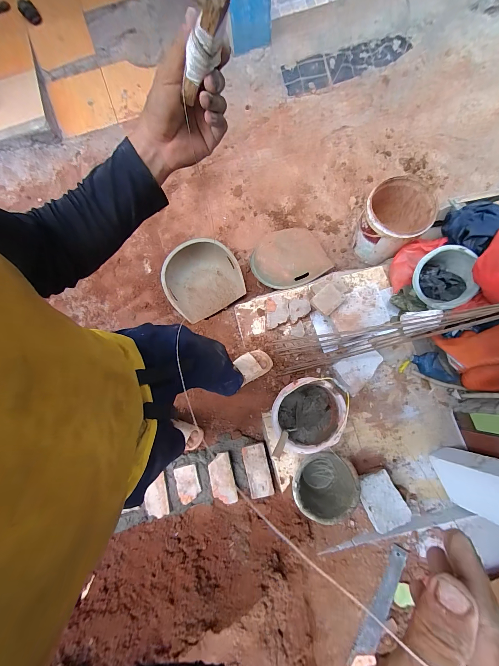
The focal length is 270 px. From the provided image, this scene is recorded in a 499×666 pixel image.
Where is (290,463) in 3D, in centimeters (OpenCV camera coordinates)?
(18.5, 59.8, 123.3)

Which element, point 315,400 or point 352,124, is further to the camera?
point 352,124

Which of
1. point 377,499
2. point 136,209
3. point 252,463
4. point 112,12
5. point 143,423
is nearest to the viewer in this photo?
point 136,209

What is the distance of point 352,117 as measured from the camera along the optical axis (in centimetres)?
181.7

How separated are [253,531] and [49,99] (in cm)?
265.5

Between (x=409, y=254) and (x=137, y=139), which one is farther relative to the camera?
(x=409, y=254)

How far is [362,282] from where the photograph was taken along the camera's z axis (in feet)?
4.578

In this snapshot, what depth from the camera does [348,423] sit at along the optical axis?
1.260 meters

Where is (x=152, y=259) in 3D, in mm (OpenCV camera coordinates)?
(-594, -447, 1649)

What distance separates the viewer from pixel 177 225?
1664mm

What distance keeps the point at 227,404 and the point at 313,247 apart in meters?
0.944

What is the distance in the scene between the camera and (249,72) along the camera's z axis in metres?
1.750

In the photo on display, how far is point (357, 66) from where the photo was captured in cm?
191.2

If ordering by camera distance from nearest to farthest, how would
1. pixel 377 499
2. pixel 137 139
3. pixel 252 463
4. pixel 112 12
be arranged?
1. pixel 137 139
2. pixel 377 499
3. pixel 252 463
4. pixel 112 12

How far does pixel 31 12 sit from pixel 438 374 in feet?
9.854

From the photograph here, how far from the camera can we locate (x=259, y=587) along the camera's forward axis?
0.955 m

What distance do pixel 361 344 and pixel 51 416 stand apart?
1.201m

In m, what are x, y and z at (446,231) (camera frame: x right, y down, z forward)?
(0.925, -0.477, 1.269)

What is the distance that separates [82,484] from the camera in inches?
9.30

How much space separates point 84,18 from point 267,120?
4.087ft

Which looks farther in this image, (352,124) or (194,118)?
(352,124)

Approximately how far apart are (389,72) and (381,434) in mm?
2504

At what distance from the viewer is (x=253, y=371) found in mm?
1220
